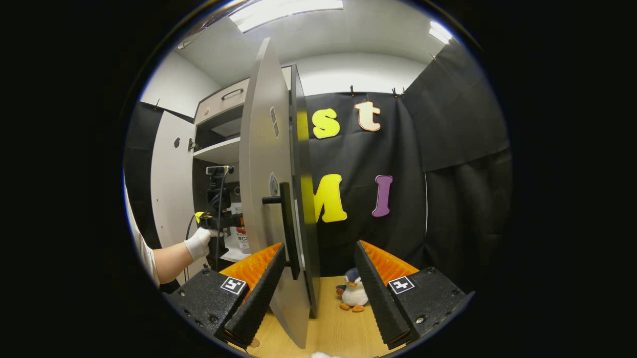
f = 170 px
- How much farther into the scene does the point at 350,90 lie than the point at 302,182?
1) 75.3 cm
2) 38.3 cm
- 1
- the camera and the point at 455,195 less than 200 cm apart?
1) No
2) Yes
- 2
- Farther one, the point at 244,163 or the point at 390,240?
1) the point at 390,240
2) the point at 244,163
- 1
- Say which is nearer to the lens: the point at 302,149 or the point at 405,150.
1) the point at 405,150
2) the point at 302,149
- 2
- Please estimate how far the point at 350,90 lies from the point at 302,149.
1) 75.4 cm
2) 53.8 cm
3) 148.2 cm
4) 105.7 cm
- 4
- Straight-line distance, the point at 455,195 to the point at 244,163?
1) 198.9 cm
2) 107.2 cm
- 2
